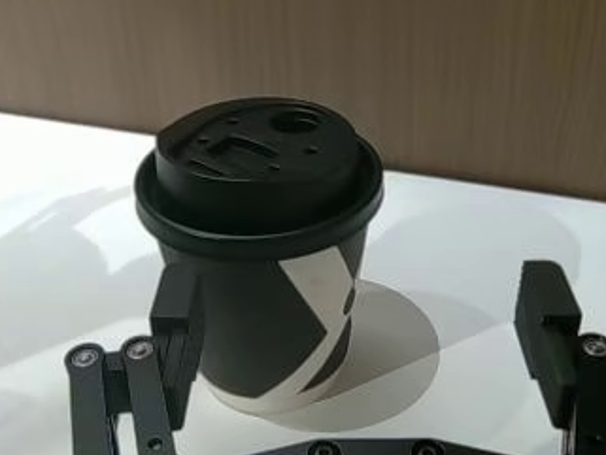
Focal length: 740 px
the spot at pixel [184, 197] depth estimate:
9.8 in
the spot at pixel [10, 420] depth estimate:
12.0 in
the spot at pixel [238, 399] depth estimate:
11.7 in
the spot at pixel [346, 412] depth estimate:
11.9 in
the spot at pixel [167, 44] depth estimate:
17.8 in
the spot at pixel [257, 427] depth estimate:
11.7 in
